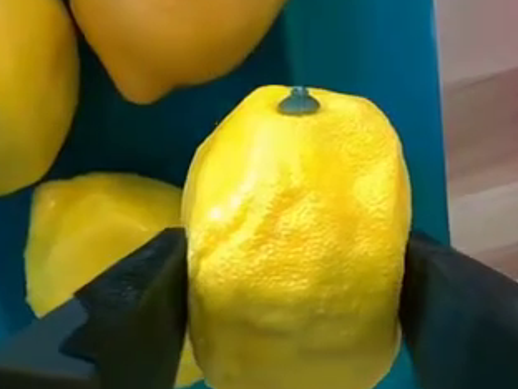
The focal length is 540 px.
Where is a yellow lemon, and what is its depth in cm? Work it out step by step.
Location: (298, 185)
Edges: (189, 243), (402, 263)
Size in pixels = sqrt((402 - 189)^2 + (263 - 243)^2) = 214 px
True size ≈ 3.7 cm
Depth = focal length * true size / size in pixels = 540 * 3.7 / 214 = 9.3 cm
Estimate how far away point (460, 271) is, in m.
0.08
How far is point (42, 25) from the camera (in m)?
0.11
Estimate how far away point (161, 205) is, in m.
0.13
